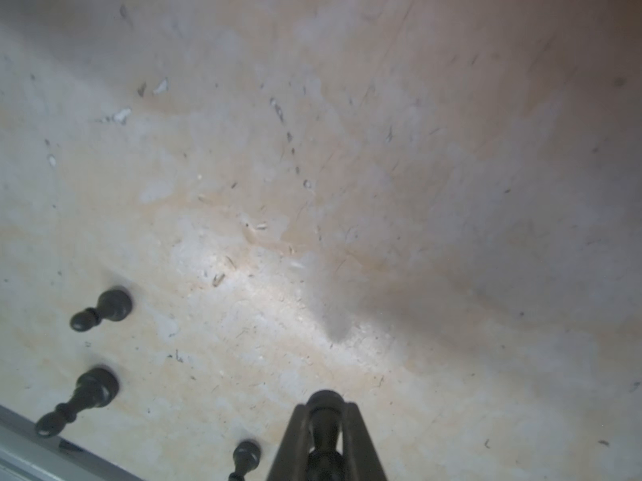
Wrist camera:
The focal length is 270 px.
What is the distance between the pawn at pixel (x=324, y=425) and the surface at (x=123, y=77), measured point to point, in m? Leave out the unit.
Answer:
0.145
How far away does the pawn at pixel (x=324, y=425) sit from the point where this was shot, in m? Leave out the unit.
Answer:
0.086
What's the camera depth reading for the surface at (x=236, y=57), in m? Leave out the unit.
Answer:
0.106
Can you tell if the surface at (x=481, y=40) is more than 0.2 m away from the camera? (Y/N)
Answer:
N
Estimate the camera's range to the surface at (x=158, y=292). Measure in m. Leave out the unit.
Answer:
0.134
